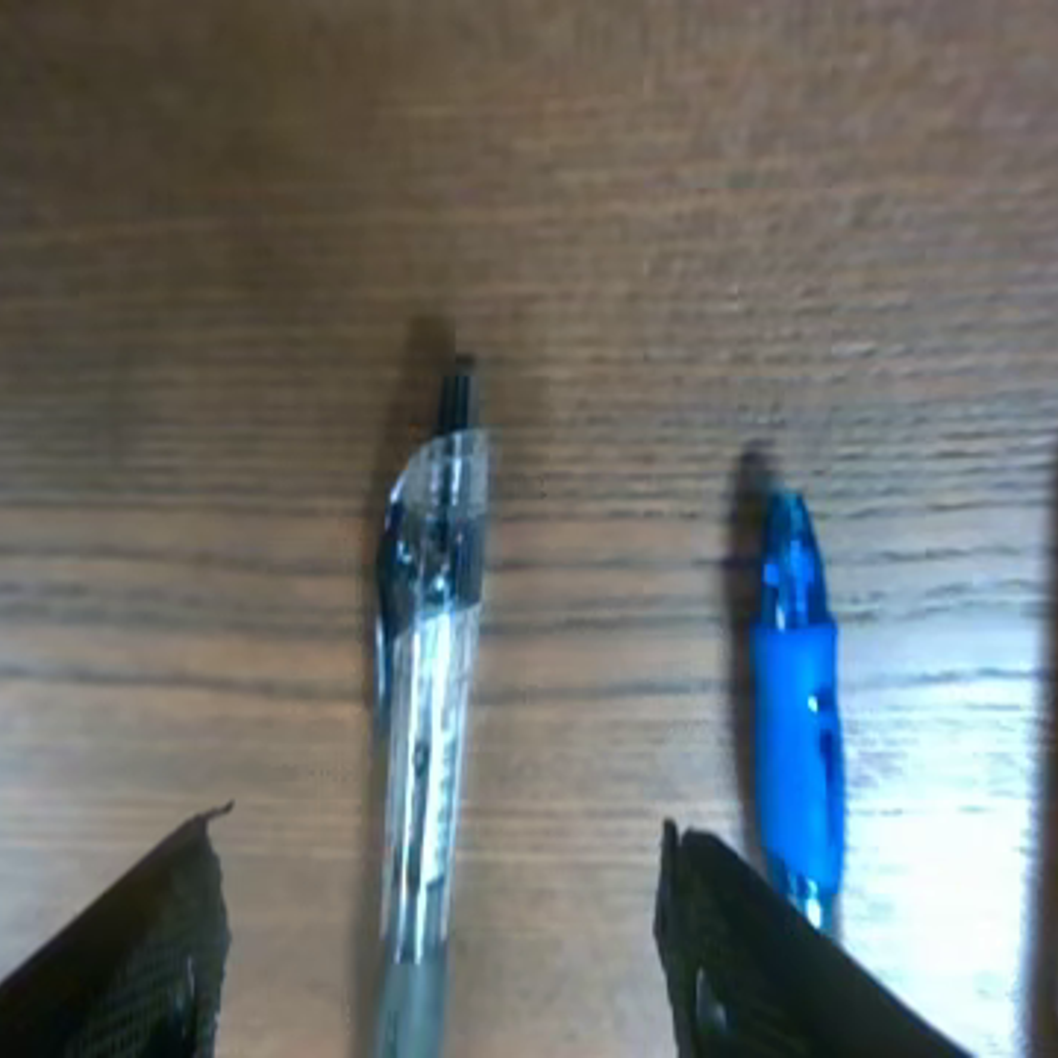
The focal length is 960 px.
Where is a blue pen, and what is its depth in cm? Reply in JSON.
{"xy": [797, 718], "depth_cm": 12.7}
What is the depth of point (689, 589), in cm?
13.4
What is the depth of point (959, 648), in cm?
13.3
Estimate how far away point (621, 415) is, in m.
0.129
